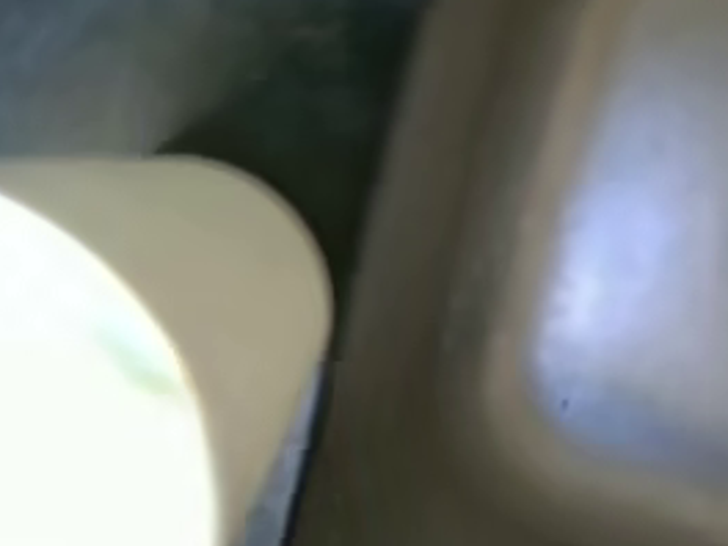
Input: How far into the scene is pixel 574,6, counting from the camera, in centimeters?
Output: Approx. 17.6 cm.
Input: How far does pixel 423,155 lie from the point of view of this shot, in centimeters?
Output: Approx. 17.9 cm.
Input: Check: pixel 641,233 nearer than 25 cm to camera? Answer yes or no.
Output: Yes.
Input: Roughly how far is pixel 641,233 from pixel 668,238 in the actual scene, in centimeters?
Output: Approx. 0.6 cm.
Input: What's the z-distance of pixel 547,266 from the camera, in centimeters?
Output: Approx. 18.8 cm.
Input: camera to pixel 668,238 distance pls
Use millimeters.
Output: Approx. 181 mm.
